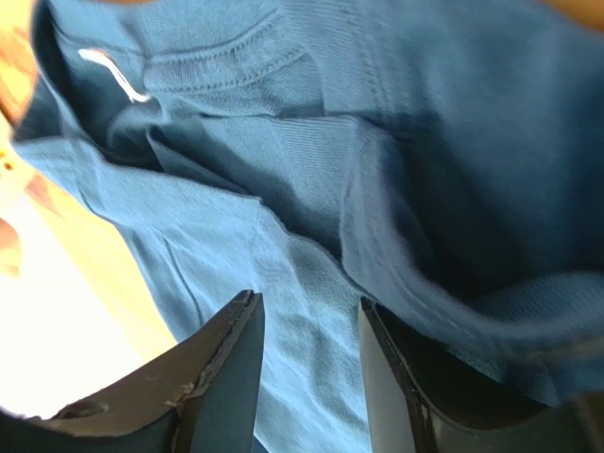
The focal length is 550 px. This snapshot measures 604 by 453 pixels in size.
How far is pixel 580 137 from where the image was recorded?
7.9 centimetres

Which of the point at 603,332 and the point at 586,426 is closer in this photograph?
the point at 586,426

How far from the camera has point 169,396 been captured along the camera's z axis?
0.245 ft

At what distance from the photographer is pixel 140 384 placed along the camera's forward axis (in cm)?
8.1

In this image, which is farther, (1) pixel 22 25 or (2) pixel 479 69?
(1) pixel 22 25

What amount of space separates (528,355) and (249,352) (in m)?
0.056

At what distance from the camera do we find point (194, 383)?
0.081 m

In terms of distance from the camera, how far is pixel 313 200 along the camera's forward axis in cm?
13.5

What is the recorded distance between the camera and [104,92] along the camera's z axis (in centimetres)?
20.5

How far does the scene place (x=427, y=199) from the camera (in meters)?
0.110

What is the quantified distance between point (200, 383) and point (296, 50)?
0.231 ft

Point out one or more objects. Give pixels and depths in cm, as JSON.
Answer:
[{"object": "shirt", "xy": [492, 152], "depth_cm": 9.3}]

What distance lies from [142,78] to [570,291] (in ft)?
0.459

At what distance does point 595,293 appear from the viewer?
0.086 metres

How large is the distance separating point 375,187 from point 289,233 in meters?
0.040

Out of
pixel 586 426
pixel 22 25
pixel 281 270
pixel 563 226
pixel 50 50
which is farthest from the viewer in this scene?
pixel 22 25

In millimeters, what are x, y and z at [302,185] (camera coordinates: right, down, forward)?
(0, -10, 135)

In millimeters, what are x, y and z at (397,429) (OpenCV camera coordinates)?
(14, 29, 78)
